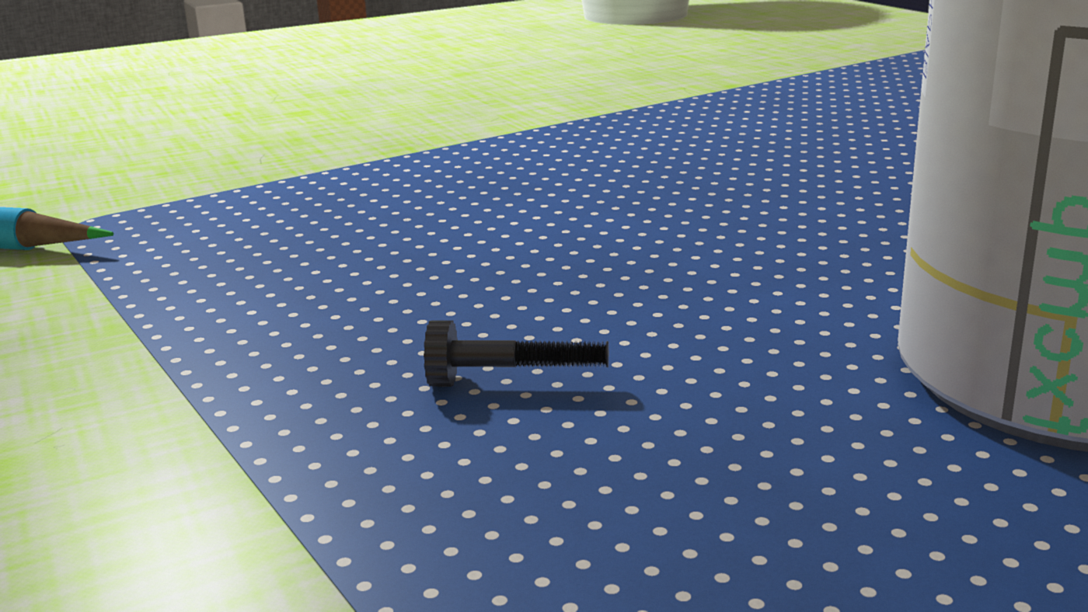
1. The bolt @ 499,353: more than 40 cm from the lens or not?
No.
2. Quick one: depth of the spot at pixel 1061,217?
Approximately 19.8 cm.
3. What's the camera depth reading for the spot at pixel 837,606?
Depth: 17.7 cm.
